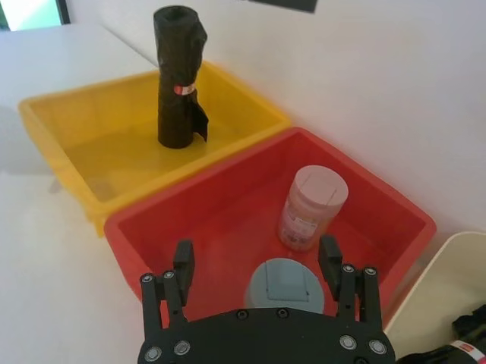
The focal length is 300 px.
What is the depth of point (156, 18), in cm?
27.8
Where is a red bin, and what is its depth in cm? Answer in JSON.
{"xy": [255, 257], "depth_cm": 30.0}
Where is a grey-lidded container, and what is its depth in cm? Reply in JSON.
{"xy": [285, 284], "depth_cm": 19.5}
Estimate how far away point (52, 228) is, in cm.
28.6
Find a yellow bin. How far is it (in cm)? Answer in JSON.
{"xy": [67, 167], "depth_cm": 24.7}
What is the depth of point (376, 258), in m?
0.318
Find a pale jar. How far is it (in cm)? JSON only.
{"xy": [312, 205], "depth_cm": 26.0}
